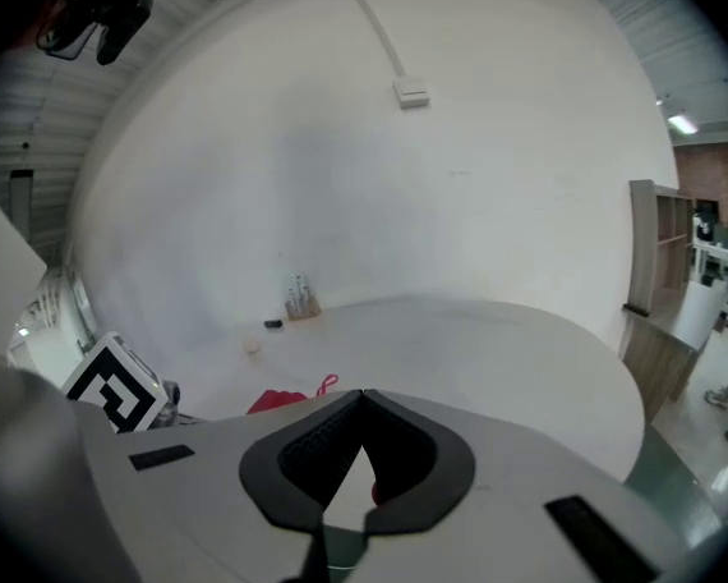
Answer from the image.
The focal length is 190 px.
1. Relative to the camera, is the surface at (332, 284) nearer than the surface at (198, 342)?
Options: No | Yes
Yes
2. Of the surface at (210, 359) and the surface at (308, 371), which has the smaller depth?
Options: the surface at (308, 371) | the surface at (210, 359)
the surface at (308, 371)
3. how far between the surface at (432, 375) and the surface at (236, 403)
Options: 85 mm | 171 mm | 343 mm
343 mm
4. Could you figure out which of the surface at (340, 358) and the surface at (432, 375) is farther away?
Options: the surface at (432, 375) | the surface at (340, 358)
the surface at (340, 358)
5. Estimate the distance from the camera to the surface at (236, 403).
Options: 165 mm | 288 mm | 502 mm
288 mm
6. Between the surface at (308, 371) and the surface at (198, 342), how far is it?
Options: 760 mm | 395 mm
760 mm
